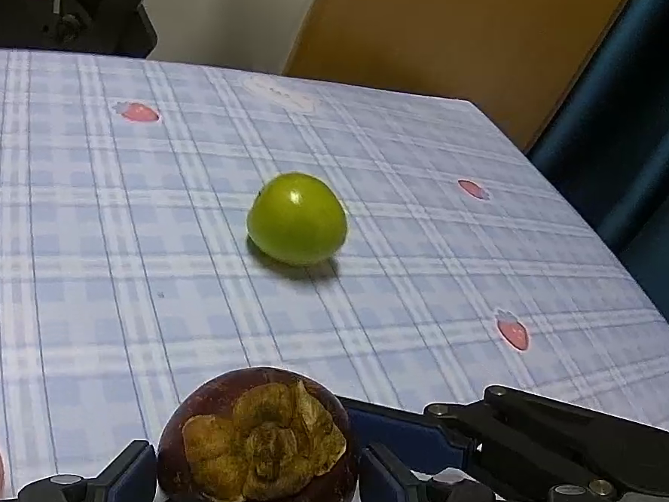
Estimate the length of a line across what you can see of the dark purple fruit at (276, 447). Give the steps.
Physical span ≈ 5.0 cm
Endpoints: (173, 414), (356, 474)
Span in the image = √((356 - 173)² + (474 - 414)²) = 193 px
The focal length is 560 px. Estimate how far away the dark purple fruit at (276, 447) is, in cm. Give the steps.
Depth = focal length × physical span / span in the image = 560 × 5.0 / 193 = 14.5 cm
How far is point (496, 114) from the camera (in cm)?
60.6
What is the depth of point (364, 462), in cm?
13.6
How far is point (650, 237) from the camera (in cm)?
50.1
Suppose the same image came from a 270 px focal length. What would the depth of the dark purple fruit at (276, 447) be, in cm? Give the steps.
Depth = focal length × physical span / span in the image = 270 × 5.0 / 193 = 7.0 cm
